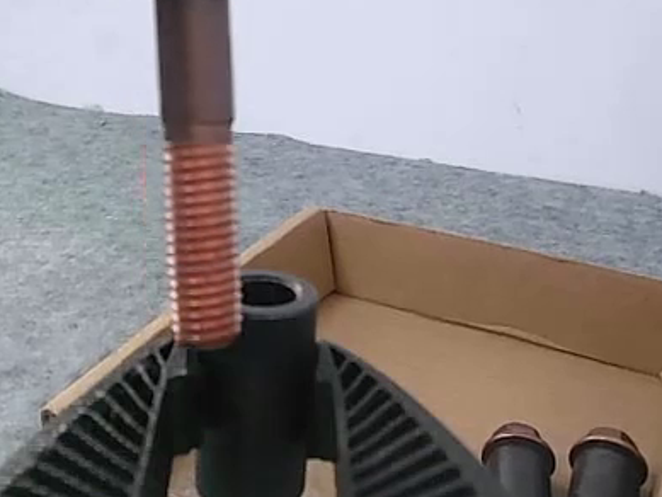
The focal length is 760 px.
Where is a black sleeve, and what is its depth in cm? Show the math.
Location: (254, 429)
Endpoints: (202, 393), (313, 395)
Size in pixels = √((313 - 202)² + (395 - 393)²) = 111 px
Real size ≈ 1.6 cm
Depth = focal length · real size / size in pixels = 760 · 1.6 / 111 = 11.0 cm
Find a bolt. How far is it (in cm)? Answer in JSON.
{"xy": [198, 201], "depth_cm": 9.6}
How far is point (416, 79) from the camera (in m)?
0.44
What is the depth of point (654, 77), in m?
0.38
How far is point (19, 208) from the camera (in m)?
0.44
